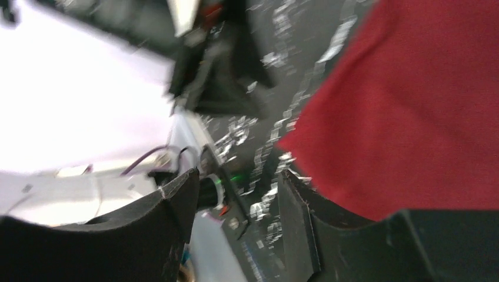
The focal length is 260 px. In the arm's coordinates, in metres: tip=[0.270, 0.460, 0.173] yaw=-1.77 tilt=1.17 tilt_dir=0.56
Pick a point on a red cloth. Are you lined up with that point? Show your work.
Red cloth: pixel (392, 143)
Where the gripper would land, going straight down: (377, 150)
Error right in the picture ≈ 0.012 m
Error up in the picture ≈ 0.006 m
Picture right, in the arm's axes = (cos(yaw), sin(yaw)) = (cos(-1.77), sin(-1.77)) = (-0.198, -0.980)
Picture up, in the arm's axes = (-sin(yaw), cos(yaw)) = (0.980, -0.198)
Move = error right · picture right + error up · picture up = 0.012 · (-0.198, -0.980) + 0.006 · (0.980, -0.198) = (0.004, -0.013) m
Target = tip + move = (0.270, 0.460) + (0.004, -0.013) = (0.274, 0.447) m
Length of the move = √(0.004² + (-0.013)²) = 0.014 m
Lined up (within 0.02 m)? 0.014 < 0.02, so yes
